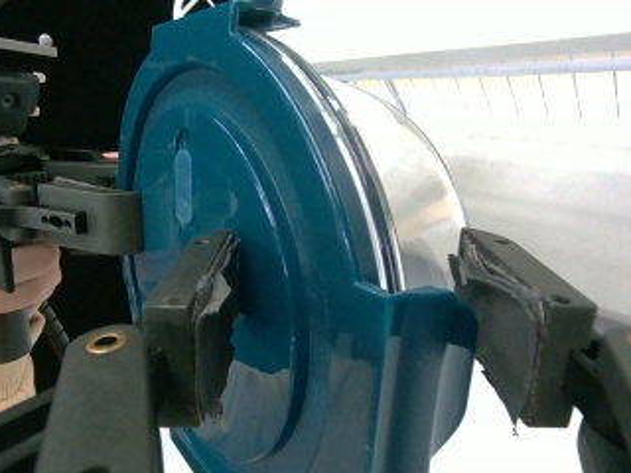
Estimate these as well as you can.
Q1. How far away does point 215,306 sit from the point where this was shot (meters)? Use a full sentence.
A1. The distance from the camera to point 215,306 is 0.072 m.

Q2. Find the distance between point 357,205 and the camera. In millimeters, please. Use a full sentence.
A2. Point 357,205 lies at roughly 74 mm from the camera.

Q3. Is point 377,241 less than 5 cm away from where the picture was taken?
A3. No.

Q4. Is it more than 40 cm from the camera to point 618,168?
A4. No.

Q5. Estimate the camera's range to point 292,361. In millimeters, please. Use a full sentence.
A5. In this image, the depth of point 292,361 is roughly 86 mm.

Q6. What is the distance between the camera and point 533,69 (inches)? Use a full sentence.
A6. Point 533,69 appears at a camera distance of 15.3 in.

